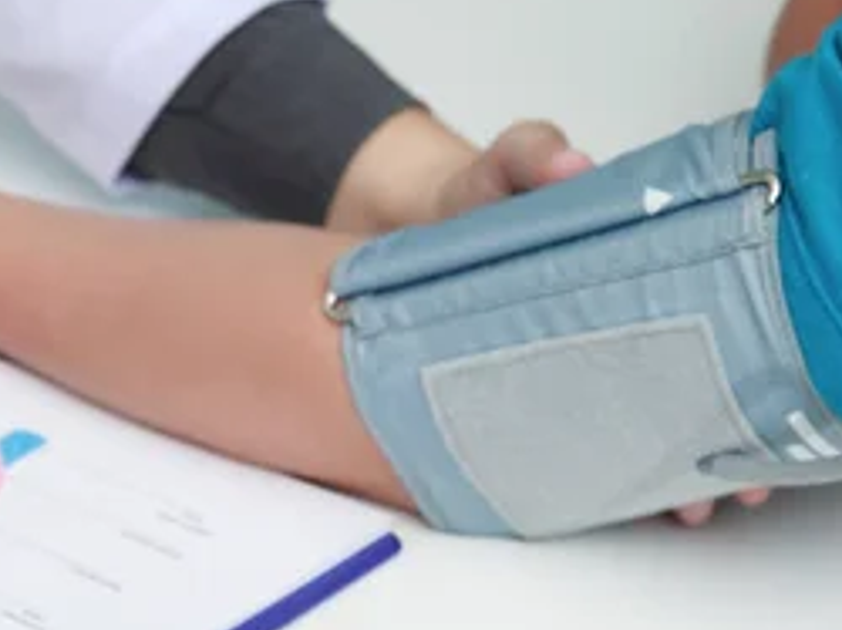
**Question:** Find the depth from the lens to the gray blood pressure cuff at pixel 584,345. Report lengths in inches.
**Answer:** 45.5 inches

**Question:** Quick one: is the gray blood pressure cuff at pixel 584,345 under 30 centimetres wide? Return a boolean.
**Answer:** true

